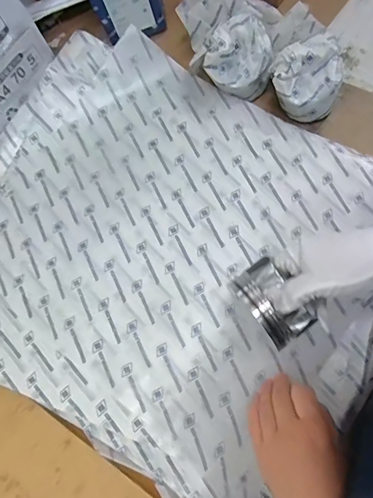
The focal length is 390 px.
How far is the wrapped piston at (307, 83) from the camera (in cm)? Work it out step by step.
Opposite edges: (315, 35), (314, 122)
Real size ≈ 11.7 cm
Apparent size = sqrt((315 - 314)^2 + (122 - 35)^2) = 87 px
Depth = focal length * real size / apparent size = 390 * 11.7 / 87 = 52.4 cm
